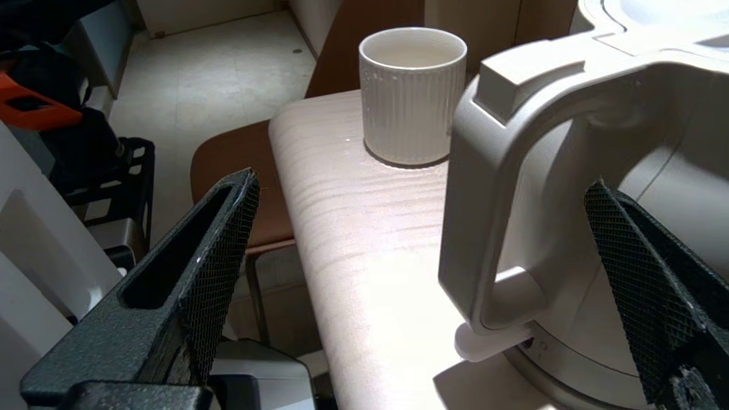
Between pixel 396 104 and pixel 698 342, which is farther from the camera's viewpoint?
pixel 396 104

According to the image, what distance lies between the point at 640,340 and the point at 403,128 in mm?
322

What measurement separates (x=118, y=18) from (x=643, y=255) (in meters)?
3.777

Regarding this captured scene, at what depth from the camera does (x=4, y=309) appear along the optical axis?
1.056 feet

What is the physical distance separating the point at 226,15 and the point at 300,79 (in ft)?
4.966

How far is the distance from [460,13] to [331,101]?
196 mm

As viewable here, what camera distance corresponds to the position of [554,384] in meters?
0.240

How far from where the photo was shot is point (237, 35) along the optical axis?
3.360 meters

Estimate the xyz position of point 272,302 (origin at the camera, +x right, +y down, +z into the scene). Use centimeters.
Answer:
(-27.3, 29.5, 132.1)

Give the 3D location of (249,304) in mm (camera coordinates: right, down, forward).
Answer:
(-333, 291, 1282)

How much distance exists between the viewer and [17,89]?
0.579 m

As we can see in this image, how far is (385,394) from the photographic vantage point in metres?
0.260

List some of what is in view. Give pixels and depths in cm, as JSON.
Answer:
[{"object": "handle", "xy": [484, 215], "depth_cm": 15.0}, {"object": "cup", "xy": [412, 95], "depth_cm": 37.2}]

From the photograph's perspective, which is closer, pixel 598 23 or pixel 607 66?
pixel 607 66

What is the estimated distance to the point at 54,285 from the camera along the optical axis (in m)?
0.445

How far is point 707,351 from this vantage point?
2.70 inches

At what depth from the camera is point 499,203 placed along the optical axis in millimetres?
143

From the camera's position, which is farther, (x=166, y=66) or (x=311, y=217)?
(x=166, y=66)
